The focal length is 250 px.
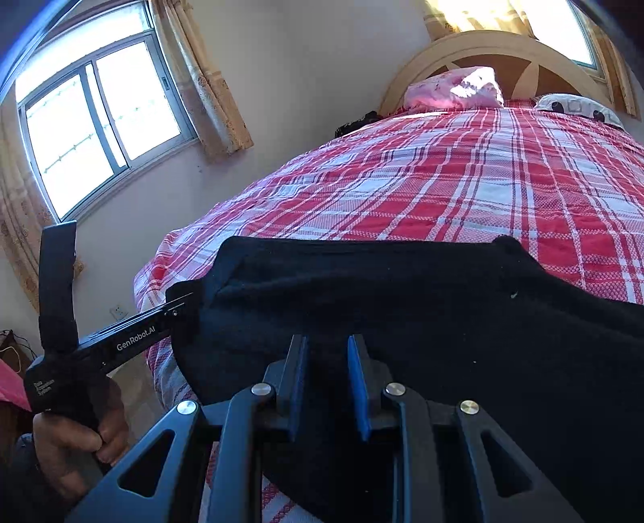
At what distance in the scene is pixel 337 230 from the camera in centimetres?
24.1

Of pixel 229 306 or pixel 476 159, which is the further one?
pixel 476 159

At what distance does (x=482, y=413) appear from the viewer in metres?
0.057

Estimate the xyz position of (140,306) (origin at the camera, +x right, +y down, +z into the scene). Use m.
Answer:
(-0.293, 0.046, 0.314)

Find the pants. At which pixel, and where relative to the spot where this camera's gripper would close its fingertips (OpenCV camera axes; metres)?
(403, 298), offset (0.041, -0.025, -0.003)

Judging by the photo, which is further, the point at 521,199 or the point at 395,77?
the point at 395,77

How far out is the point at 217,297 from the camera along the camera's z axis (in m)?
0.190

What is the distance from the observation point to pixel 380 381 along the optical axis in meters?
0.080

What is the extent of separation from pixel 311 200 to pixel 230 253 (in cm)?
16.5

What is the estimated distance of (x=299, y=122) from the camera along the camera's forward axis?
164.3 centimetres

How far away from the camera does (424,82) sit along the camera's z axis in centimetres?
95.5

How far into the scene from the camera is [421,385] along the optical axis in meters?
0.096

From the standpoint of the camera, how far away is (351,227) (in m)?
0.237

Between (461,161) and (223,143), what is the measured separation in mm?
1305

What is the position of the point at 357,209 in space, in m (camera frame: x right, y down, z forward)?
(0.037, -0.075, 0.267)

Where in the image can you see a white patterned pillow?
[576, 107]

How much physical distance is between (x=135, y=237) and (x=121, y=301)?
362mm

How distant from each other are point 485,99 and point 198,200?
1622 millimetres

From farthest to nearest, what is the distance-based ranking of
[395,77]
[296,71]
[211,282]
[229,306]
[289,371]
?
[296,71] → [395,77] → [211,282] → [229,306] → [289,371]

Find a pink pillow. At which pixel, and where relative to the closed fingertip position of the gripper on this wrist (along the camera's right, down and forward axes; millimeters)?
[455, 89], offset (636, -952, 686)
